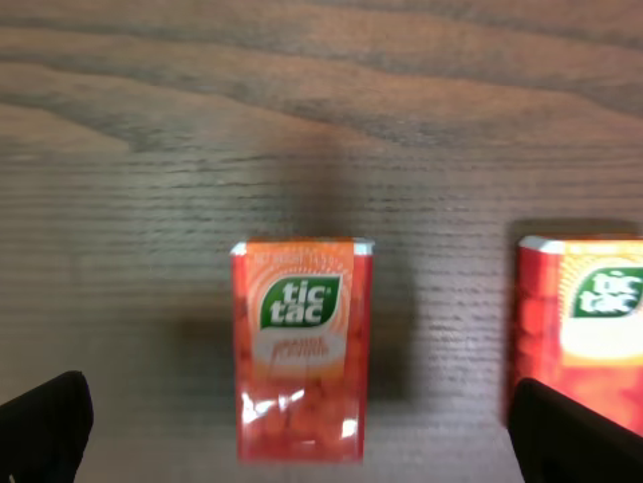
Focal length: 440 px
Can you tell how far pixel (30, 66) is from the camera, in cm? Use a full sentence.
From where the picture was taken, pixel (30, 66) is about 12.1 cm away.

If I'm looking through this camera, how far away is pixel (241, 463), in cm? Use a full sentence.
Pixel (241, 463) appears at a camera distance of 13.5 cm.

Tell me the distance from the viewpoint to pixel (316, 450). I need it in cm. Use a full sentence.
From the lens, pixel (316, 450) is about 12.2 cm away.

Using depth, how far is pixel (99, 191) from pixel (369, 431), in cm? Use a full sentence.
The Euclidean distance from pixel (99, 191) to pixel (369, 431) measures 11.1 cm.

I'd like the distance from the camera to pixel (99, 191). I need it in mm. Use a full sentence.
Pixel (99, 191) lies at roughly 126 mm from the camera.

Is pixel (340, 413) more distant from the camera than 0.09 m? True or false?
true

